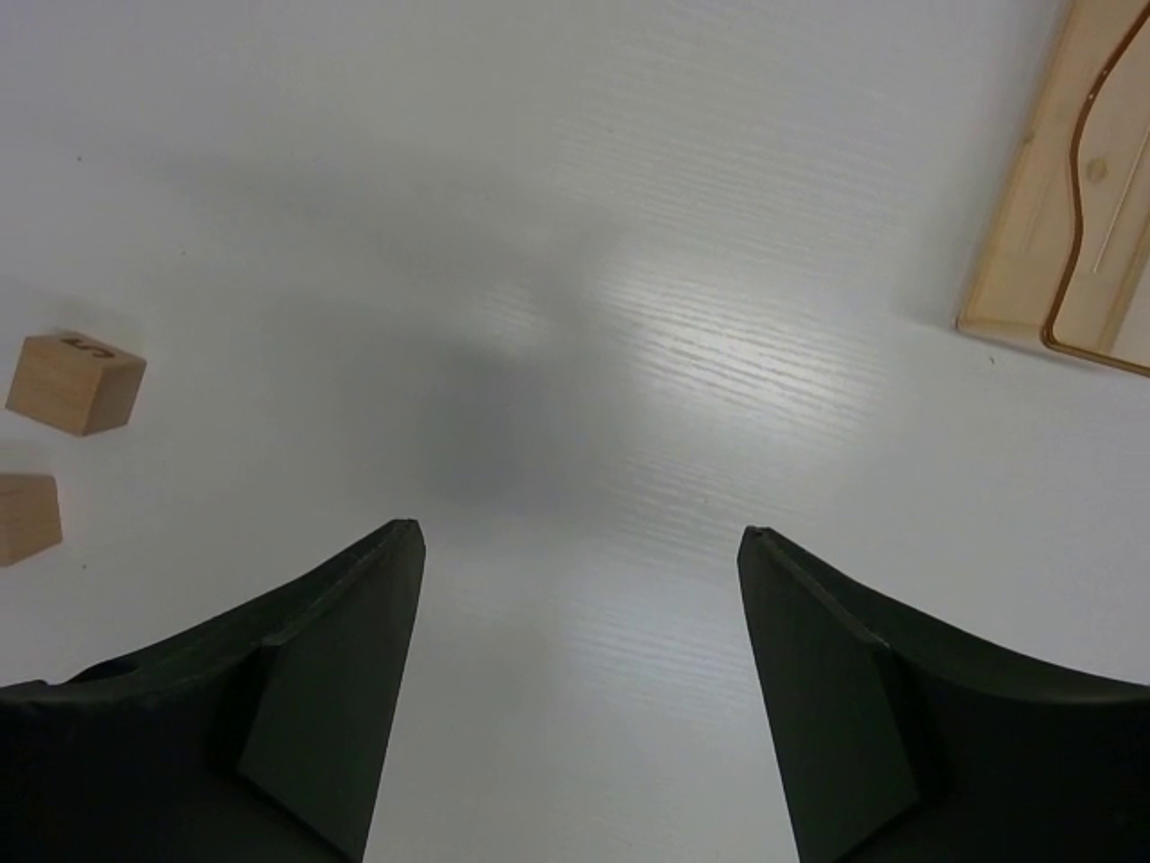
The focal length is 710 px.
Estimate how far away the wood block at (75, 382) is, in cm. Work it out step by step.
Real span ~ 3.7 cm
Endpoints: (60, 428), (90, 339)
Span in the image = sqrt((90 - 60)**2 + (428 - 339)**2) = 94 px
Depth = focal length * real span / span in the image = 710 * 3.7 / 94 = 27.9 cm
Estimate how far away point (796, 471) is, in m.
0.308
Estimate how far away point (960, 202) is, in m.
0.289
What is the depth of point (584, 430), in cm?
30.2
